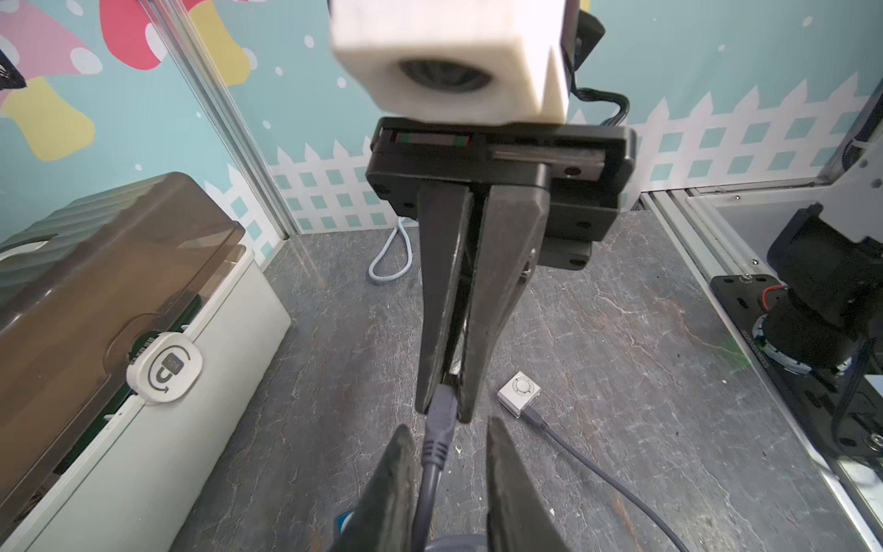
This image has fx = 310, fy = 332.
Give the distance from the end effector fingertips to the white cube charger at pixel (519, 393). Measure in centimetres.
Answer: 25.6 centimetres
